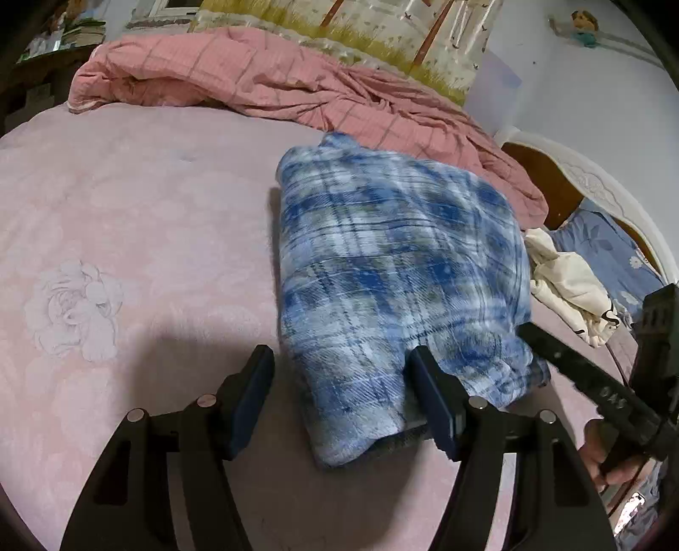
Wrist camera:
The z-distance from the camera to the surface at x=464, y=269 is 136 mm.
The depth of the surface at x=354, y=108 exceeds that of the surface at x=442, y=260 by 438 mm.
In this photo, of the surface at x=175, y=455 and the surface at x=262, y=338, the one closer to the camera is the surface at x=175, y=455.
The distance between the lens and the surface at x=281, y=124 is 485 mm.
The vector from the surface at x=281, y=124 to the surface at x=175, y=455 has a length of 588 mm.
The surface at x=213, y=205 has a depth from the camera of 194 mm.
